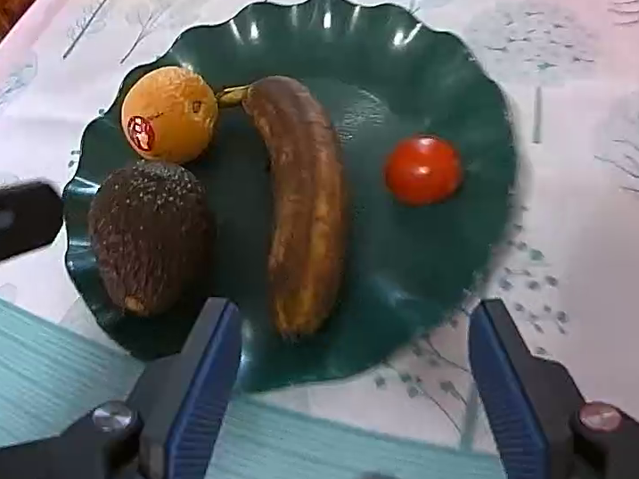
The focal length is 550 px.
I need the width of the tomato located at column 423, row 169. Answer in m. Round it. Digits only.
0.04
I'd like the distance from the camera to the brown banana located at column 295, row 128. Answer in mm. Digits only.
258
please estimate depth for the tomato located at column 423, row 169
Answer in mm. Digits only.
248
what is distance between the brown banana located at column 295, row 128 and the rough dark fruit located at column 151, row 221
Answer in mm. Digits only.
81
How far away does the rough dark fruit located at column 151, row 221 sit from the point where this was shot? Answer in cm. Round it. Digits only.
22
